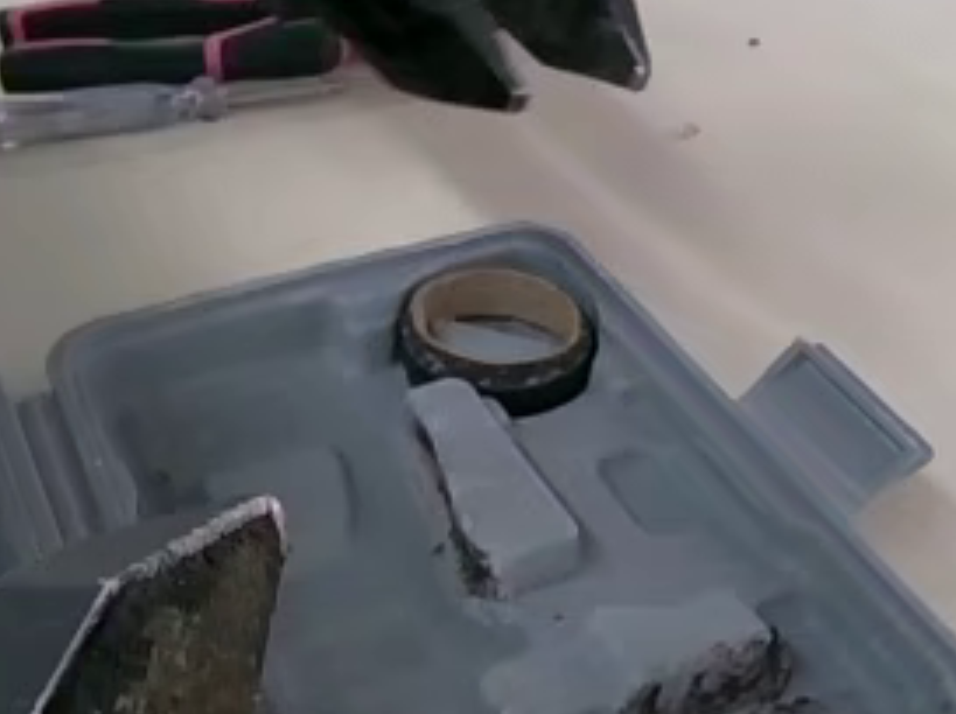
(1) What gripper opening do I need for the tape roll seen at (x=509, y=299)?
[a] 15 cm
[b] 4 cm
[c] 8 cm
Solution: [b] 4 cm
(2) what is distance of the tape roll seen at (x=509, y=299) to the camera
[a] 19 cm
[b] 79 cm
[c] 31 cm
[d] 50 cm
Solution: [c] 31 cm
